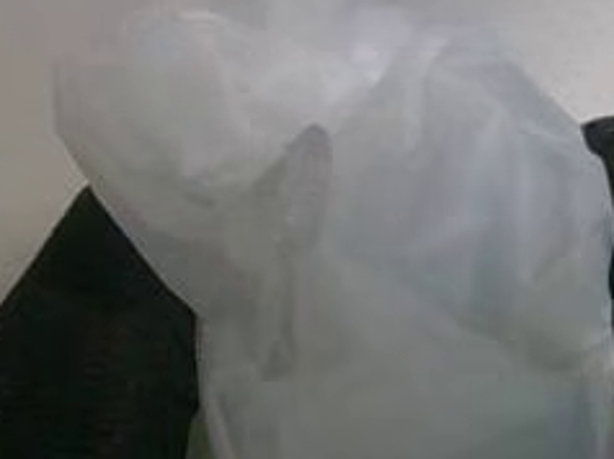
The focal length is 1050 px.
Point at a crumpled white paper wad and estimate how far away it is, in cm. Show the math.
Pixel: (357, 300)
Edge pixels: (199, 397), (607, 267)
Apparent span = sqrt((607 - 199)^2 + (397 - 267)^2) = 428 px
Physical span: about 2.9 cm
Distance from the camera = focal length * physical span / apparent span = 1050 * 2.9 / 428 = 7.1 cm
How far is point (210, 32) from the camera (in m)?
0.074
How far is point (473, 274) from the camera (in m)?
0.067
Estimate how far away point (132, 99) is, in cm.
7.1
